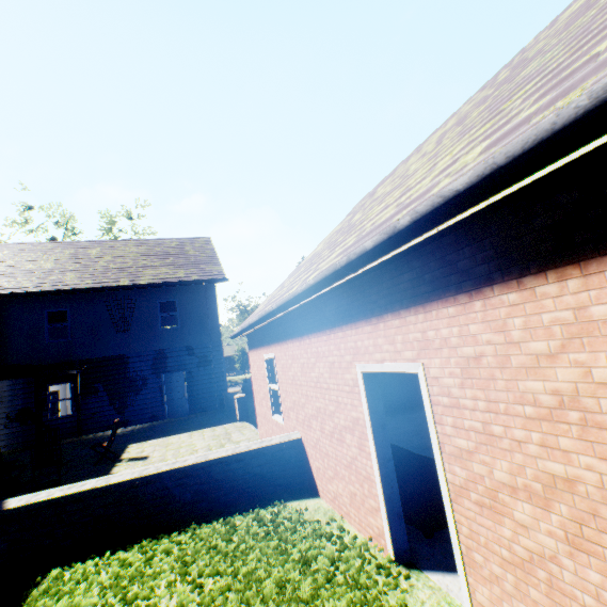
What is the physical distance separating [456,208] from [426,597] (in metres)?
3.65

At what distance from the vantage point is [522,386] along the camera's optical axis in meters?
2.23

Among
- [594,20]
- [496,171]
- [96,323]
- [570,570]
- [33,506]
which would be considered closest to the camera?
[496,171]

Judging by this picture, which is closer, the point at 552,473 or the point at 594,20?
the point at 552,473

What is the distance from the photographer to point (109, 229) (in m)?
29.5

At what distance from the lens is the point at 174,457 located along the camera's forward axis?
31.3ft

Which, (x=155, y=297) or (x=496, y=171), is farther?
(x=155, y=297)

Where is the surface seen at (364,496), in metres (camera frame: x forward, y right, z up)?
(4.42, 0.77, -2.45)

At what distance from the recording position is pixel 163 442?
1175 centimetres

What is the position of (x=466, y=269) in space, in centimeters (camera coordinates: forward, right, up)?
(254, 120, 26)

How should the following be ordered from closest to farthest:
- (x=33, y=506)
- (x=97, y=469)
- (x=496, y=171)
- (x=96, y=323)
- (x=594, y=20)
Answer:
(x=496, y=171)
(x=594, y=20)
(x=33, y=506)
(x=97, y=469)
(x=96, y=323)

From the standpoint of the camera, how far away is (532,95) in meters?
2.39

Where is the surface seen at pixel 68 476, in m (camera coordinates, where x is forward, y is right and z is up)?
(9.18, -6.31, -4.63)

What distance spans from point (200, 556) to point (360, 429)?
8.64 ft

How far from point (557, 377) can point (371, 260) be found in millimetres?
1612

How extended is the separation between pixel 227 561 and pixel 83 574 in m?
1.95

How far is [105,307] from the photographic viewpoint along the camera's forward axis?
1702 cm

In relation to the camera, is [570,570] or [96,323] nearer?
[570,570]

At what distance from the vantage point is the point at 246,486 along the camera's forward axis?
613cm

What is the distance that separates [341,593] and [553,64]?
5089mm

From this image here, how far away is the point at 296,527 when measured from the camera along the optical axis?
4.91m

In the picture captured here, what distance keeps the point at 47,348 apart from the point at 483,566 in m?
18.9

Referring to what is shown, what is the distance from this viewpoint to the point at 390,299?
3.45 meters
